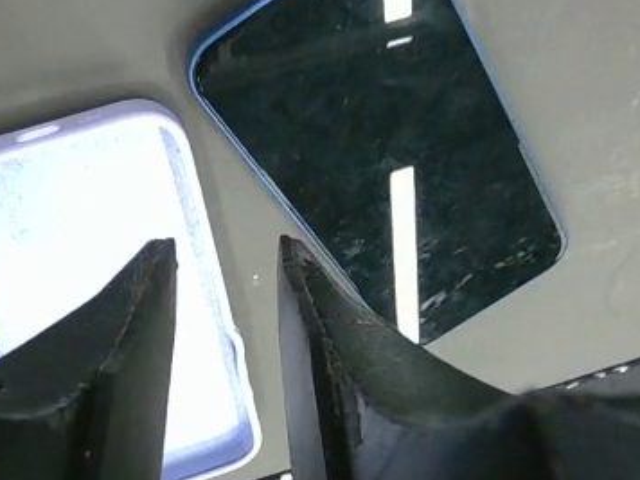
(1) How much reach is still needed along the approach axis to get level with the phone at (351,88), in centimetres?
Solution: 6.0 cm
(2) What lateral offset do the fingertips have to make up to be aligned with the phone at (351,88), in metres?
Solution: right: 0.035 m
